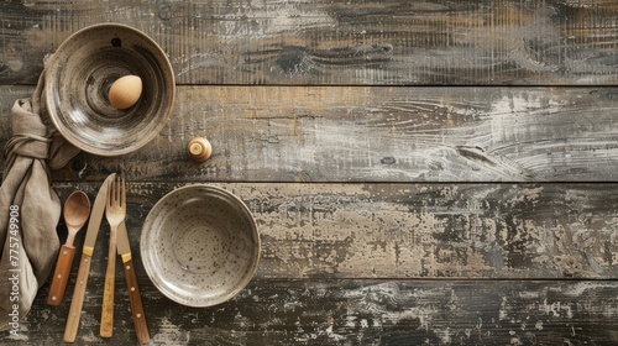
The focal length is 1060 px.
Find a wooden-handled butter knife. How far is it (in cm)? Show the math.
Position in the image: (85, 261)
Edge pixels: (67, 341), (110, 174)
Apparent size = sqrt((110 - 67)**2 + (341 - 174)**2) = 172 px
Actual size ~ 21.3 cm
Depth = focal length * actual size / apparent size = 1060 * 21.3 / 172 = 131.3 cm
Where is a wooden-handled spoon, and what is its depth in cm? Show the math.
Position in the image: (68, 250)
Edge pixels: (53, 304), (82, 192)
Apparent size = sqrt((82 - 53)**2 + (304 - 192)**2) = 116 px
Actual size ~ 14.4 cm
Depth = focal length * actual size / apparent size = 1060 * 14.4 / 116 = 131.6 cm
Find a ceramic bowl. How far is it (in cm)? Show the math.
Position in the image: (94, 82)
Edge pixels: (100, 25), (116, 155)
Apparent size = sqrt((116 - 100)**2 + (155 - 25)**2) = 131 px
Actual size ~ 16.2 cm
Depth = focal length * actual size / apparent size = 1060 * 16.2 / 131 = 131.1 cm
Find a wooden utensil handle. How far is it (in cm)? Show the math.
Position in the image: (109, 288)
Edge pixels: (105, 336), (114, 226)
Apparent size = sqrt((114 - 105)**2 + (336 - 226)**2) = 110 px
Actual size ~ 13.7 cm
Depth = focal length * actual size / apparent size = 1060 * 13.7 / 110 = 132.0 cm
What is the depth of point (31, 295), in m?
1.283
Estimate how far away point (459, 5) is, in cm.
133.4
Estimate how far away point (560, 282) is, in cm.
133.0
